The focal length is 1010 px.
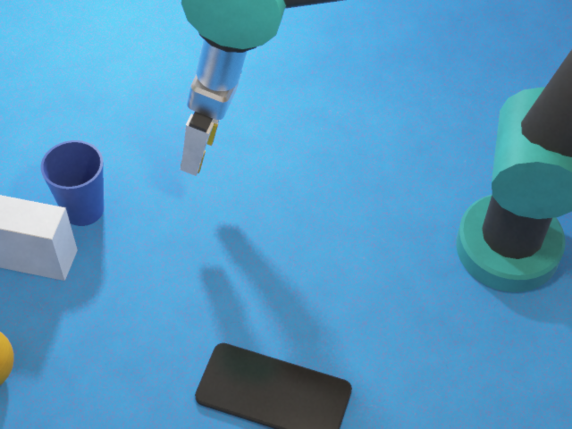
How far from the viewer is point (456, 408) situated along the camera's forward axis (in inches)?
43.34

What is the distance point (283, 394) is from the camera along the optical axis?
1.099 meters

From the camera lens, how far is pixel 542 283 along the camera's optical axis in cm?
118.8

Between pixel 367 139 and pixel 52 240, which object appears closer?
pixel 52 240

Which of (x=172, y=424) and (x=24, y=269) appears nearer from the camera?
(x=172, y=424)

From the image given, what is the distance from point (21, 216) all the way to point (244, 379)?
0.308 m

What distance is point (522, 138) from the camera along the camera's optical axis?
3.386ft

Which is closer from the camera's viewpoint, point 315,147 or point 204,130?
point 204,130

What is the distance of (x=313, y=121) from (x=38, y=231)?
0.402m

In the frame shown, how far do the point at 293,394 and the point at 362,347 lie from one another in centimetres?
10.0

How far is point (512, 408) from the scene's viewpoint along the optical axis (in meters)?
1.102

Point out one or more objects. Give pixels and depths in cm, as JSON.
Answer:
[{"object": "phone", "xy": [272, 391], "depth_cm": 110.1}, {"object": "cup", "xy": [72, 172], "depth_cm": 122.8}]

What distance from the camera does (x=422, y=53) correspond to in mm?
1410

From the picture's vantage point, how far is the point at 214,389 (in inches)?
43.36

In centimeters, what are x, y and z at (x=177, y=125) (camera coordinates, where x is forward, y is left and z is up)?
(132.8, 14.2, 11.7)

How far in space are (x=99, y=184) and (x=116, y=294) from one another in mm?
130

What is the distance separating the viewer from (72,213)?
1205mm

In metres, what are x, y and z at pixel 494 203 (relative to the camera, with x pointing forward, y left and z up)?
(1.131, -0.233, 0.012)
